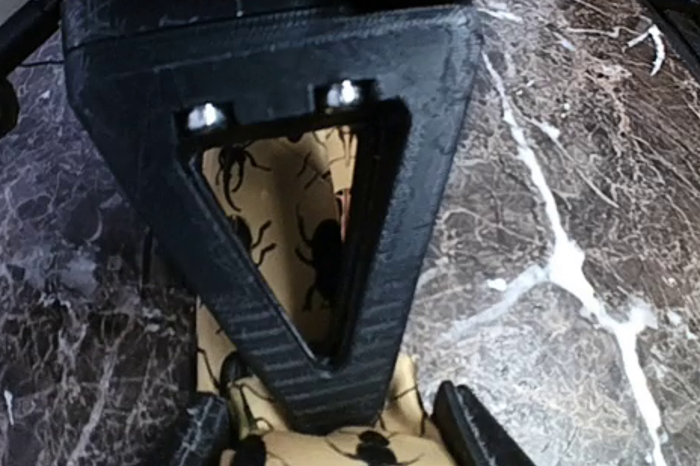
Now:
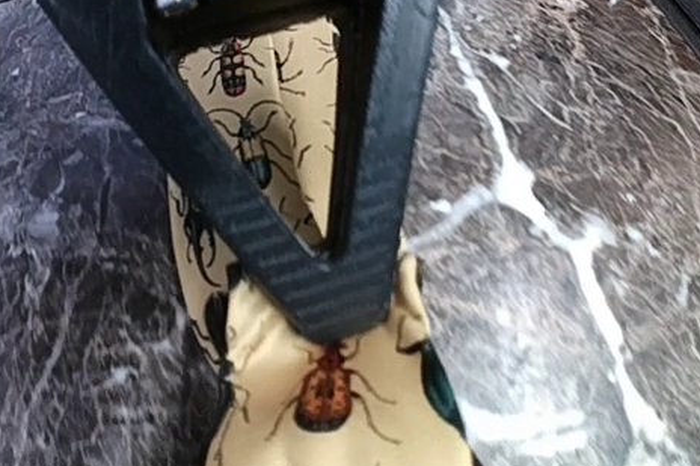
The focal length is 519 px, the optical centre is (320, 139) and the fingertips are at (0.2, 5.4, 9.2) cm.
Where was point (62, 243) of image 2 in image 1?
[100, 297]
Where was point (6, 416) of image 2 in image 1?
out of view
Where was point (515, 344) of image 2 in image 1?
[564, 427]
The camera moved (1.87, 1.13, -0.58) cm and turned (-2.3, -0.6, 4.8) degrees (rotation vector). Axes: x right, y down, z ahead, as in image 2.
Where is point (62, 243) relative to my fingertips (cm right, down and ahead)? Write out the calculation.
Match in image 1: (100, 297)
Lens distortion: too large to triangulate
Estimated depth ≈ 12.5 cm
Right of the camera ≈ -6.9 cm
Down from the camera ≈ 2.8 cm
Offset = (right, down, depth) - fingertips = (-6.9, 2.8, 12.5) - (0.2, 5.4, 9.2) = (-7.1, -2.6, 3.3) cm
If I closed now, would that point be between the fingertips? no
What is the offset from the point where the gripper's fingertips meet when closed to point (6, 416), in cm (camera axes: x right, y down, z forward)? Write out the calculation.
Match in image 1: out of view, so can't triangulate
Estimated depth ≈ 9.2 cm
Right of the camera ≈ -7.2 cm
Down from the camera ≈ 6.4 cm
Offset = (right, down, depth) - fingertips = (-7.2, 6.4, 9.2) - (0.2, 5.4, 9.2) = (-7.4, 1.0, 0.0) cm
If I closed now, would that point be between the fingertips? no
